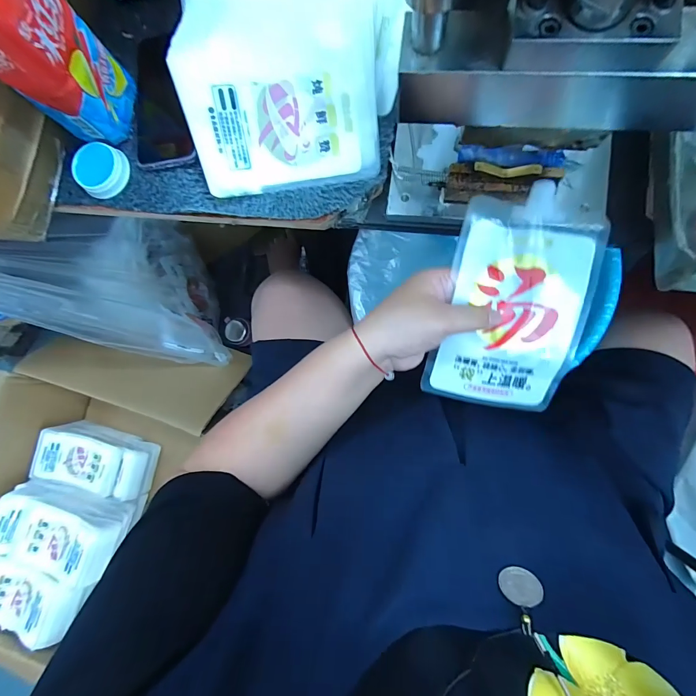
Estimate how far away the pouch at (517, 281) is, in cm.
32.2
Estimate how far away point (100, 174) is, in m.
0.41
